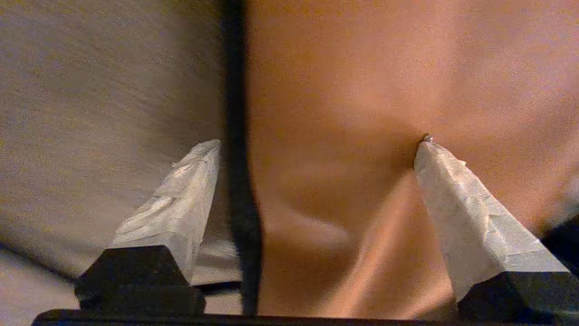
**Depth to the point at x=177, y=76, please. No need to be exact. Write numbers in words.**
nineteen centimetres

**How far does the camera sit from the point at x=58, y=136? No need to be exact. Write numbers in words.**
seventeen centimetres

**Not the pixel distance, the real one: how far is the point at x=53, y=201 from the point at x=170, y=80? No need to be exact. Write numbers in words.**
ten centimetres

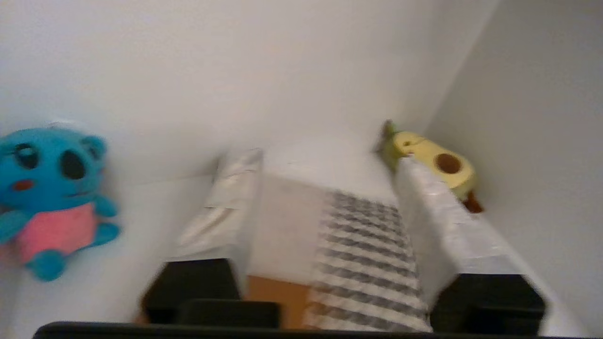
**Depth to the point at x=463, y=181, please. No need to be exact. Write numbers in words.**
sixty-three centimetres

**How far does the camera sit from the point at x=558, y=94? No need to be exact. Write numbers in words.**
fifty-one centimetres

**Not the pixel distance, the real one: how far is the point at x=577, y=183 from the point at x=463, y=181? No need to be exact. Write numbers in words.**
eighteen centimetres

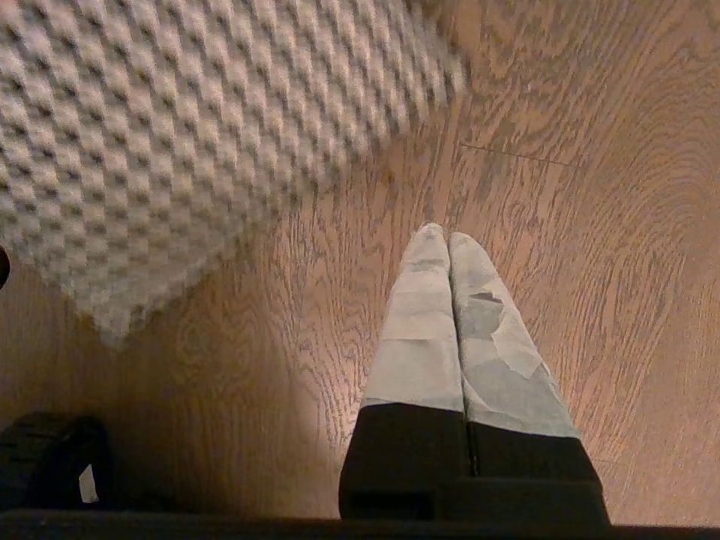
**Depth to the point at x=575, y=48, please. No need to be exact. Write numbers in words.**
forty-five centimetres

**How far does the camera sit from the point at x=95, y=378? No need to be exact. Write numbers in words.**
fifty-seven centimetres

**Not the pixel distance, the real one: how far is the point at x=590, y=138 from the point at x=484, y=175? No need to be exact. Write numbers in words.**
eleven centimetres

